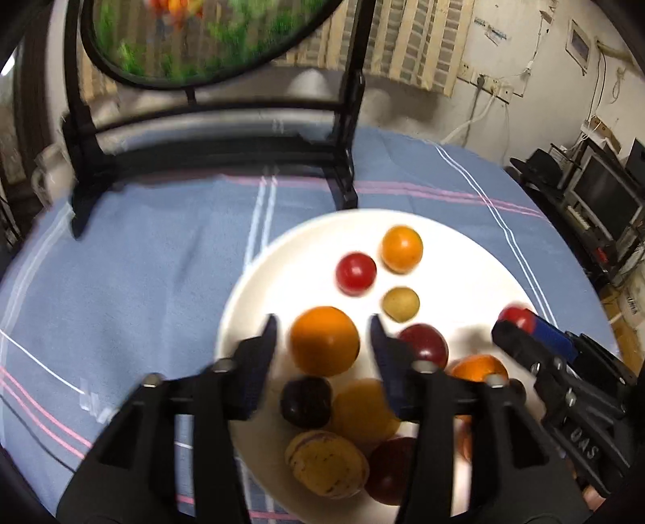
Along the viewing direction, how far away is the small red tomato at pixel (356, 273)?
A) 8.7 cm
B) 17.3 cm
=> B
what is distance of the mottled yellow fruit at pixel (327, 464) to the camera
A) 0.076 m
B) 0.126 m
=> A
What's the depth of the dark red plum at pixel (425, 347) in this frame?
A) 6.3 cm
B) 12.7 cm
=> B
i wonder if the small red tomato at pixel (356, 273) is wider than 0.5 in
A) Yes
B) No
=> A
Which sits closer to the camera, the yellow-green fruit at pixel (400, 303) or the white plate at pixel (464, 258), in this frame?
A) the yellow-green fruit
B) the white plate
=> A
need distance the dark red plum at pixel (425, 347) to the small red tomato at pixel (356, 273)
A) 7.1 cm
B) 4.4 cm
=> A
